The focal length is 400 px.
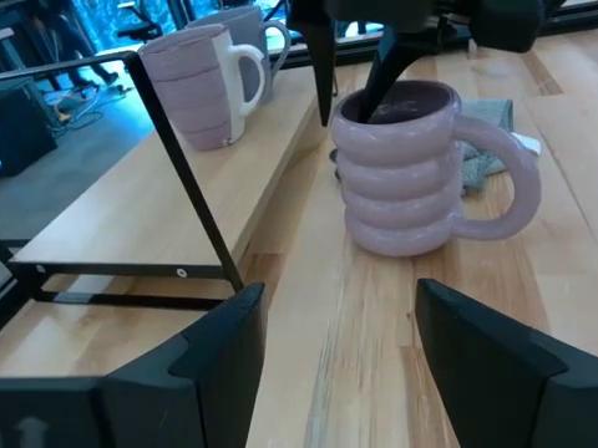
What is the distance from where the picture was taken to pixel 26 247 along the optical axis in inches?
13.22

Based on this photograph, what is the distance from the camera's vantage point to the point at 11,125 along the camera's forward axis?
2.889 m

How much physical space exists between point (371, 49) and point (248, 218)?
1.637ft

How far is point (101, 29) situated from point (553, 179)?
525.2 centimetres

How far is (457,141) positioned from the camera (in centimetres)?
25.0

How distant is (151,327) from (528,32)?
306mm

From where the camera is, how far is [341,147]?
10.36 inches

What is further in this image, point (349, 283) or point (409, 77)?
point (409, 77)

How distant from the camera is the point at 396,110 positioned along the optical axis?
11.16 inches

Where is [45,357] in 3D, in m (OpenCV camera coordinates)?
(-0.187, 0.099, 0.295)

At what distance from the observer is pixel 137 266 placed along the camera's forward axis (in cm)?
28.8

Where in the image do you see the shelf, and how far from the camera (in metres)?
(192,187), 0.228 metres

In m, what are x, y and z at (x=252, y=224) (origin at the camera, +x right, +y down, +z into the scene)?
(-0.035, 0.001, 0.305)

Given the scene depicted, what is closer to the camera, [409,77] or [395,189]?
[395,189]

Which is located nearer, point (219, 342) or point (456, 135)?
point (219, 342)

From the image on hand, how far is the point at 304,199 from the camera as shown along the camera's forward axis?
0.390 m

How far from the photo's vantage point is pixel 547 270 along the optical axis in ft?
0.861

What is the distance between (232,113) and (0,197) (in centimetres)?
300.7
